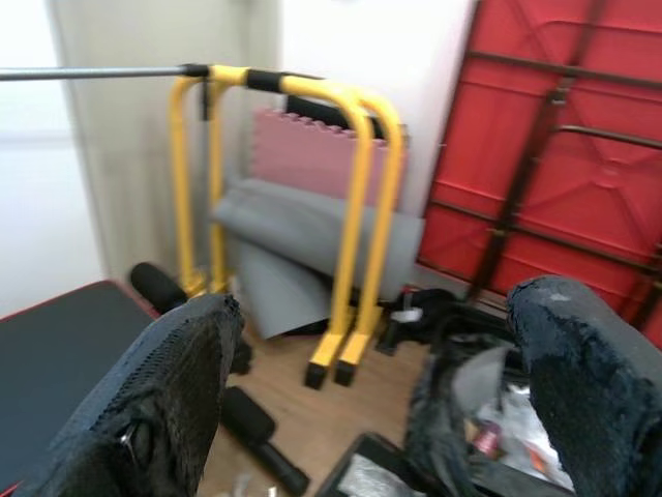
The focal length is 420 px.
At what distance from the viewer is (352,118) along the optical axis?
0.967 metres

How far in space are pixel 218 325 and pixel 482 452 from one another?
884 millimetres

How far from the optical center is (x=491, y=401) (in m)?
0.946

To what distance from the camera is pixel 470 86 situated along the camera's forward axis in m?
1.098

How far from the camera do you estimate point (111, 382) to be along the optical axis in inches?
2.55

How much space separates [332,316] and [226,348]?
1.160 meters

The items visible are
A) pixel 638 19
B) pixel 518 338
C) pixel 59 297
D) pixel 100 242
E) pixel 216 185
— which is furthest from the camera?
pixel 216 185

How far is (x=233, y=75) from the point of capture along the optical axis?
1.010m

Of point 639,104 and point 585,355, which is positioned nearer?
point 585,355

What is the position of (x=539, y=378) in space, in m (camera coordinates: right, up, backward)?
(0.043, -0.028, -0.086)

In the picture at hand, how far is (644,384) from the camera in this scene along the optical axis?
0.061 m

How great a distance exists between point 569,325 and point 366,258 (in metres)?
1.101

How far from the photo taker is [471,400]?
92.3 cm

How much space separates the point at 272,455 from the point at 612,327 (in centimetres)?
98.9

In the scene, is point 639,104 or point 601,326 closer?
point 601,326

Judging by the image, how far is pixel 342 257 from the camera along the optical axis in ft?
3.725

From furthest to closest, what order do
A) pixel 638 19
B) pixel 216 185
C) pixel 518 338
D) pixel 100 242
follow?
pixel 216 185 > pixel 100 242 > pixel 638 19 > pixel 518 338

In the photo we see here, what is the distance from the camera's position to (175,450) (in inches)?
2.74

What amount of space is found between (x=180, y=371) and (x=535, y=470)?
98.1 cm

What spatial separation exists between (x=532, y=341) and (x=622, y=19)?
3.670 feet

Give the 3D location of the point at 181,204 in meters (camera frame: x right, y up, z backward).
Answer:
(-0.429, 0.109, -1.218)

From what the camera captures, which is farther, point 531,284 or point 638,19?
point 638,19

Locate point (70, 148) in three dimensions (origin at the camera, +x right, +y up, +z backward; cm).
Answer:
(-55.6, 20.1, -90.3)
